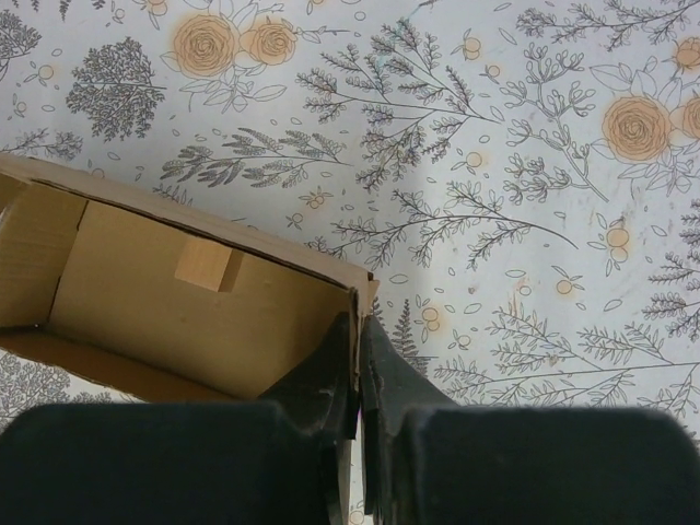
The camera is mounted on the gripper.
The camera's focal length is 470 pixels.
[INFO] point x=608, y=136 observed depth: 0.273m
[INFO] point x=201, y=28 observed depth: 0.289m
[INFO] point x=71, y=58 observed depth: 0.291m
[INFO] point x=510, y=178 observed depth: 0.274m
